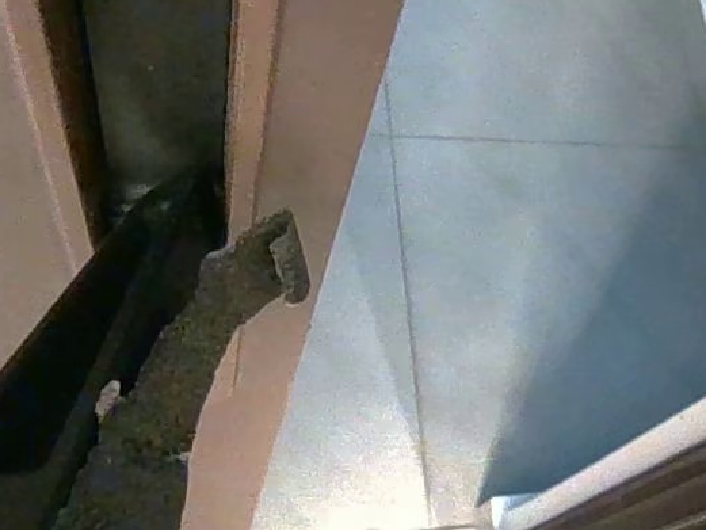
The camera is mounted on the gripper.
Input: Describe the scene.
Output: A pale, bluish-grey tiled floor lies on the right, partly in shadow. On the left are pinkish-tan strips with a dark recess between them, and a rough, dark brownish shape reaches across them from the lower left. Part of a pale frame or edge with brown strips shows in the bottom right corner.
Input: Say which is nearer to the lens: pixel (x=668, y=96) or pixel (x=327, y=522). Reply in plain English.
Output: I'd say pixel (x=327, y=522).
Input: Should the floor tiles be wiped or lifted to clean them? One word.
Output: Wiped
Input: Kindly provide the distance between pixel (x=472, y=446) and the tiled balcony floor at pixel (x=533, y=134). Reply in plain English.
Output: Around 0.61 metres, point to point.
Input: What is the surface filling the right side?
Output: A pale tiled floor
